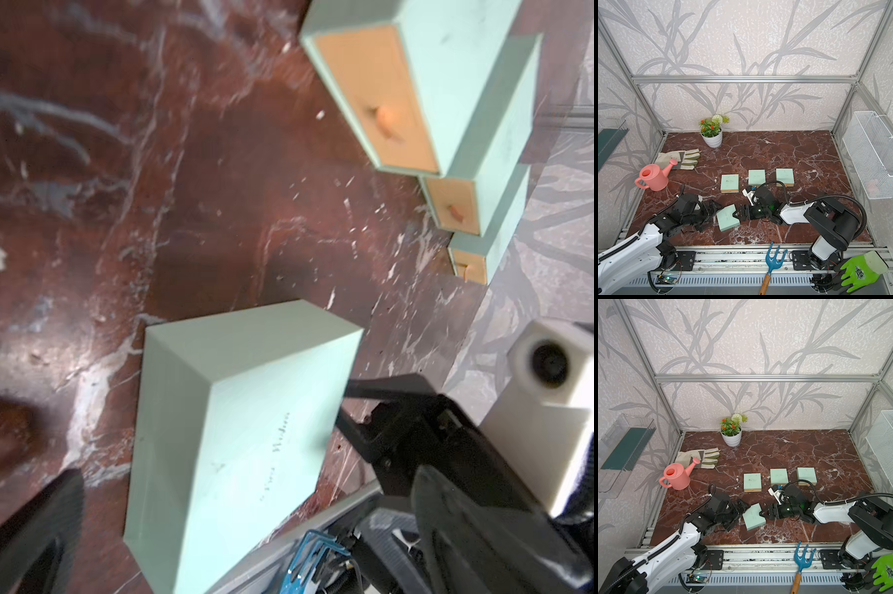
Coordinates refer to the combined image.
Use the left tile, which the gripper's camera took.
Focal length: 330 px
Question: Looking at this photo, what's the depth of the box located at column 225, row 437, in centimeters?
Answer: 10.0

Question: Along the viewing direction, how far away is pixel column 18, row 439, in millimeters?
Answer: 83

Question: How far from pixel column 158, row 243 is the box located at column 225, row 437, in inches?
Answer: 2.4

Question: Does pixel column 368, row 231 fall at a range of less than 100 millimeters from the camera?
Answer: no

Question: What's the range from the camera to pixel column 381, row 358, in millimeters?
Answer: 324

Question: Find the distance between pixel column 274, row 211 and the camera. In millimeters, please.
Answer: 138

